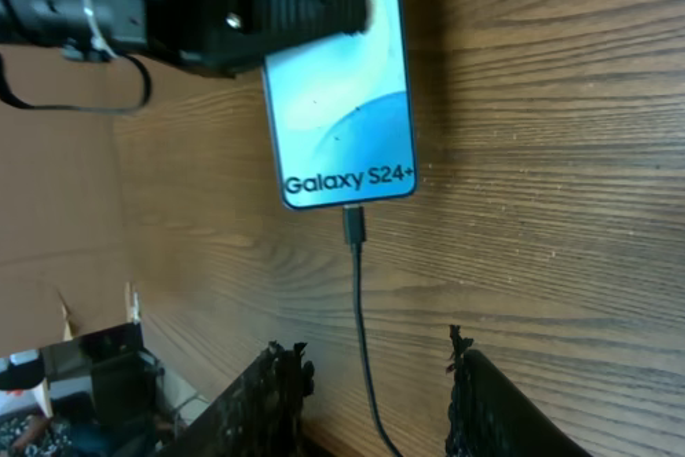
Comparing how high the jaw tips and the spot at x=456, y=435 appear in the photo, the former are higher.
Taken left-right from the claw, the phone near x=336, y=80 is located 0.025 m left.
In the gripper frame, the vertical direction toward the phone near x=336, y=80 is up.
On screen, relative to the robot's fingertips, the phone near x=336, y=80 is higher.
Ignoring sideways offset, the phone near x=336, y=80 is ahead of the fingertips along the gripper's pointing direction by 0.167 m.
